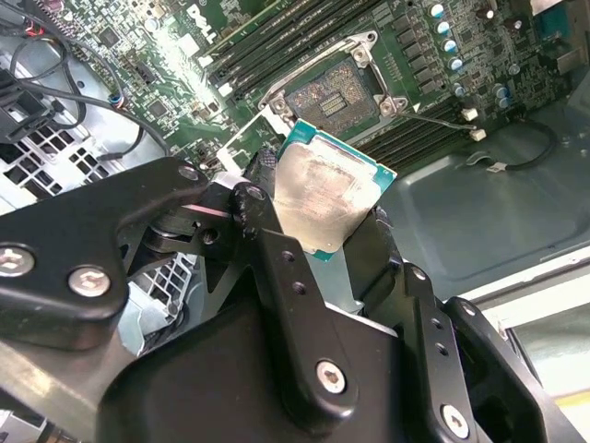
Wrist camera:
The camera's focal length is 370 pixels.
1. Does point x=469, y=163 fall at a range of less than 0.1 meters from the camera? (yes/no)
No.
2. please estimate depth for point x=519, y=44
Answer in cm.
26.0
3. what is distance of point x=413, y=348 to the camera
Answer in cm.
8.4
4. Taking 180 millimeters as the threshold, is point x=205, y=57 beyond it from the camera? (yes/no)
Yes.
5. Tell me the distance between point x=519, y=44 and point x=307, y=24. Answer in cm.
15.4
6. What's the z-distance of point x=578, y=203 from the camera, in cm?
21.3
